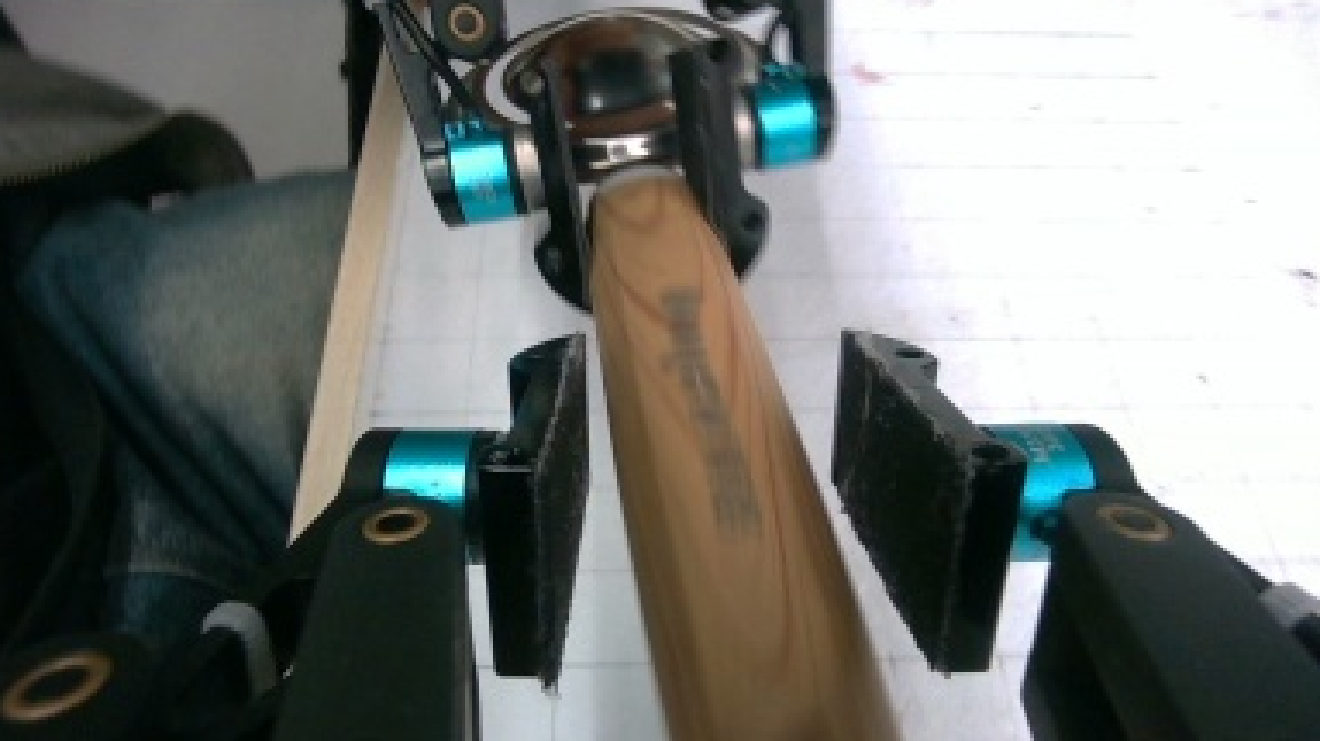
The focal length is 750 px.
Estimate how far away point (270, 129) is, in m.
1.103
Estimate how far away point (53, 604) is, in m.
0.219
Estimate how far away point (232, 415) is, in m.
0.274
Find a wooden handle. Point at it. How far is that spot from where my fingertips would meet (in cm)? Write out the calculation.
Where the fingertips would meet: pixel (698, 423), depth: about 11.2 cm
Wooden handle: pixel (773, 691), depth: about 6.5 cm
Forward = object depth - fingertip depth = 6.5 - 11.2 = -4.7 cm
Right of the fingertips: about 0.3 cm
Down from the fingertips: about 2.0 cm
Straight-line distance = sqrt(forward^2 + right^2 + down^2) = sqrt((-4.7)^2 + 0.3^2 + 2.0^2) = 5.1 cm
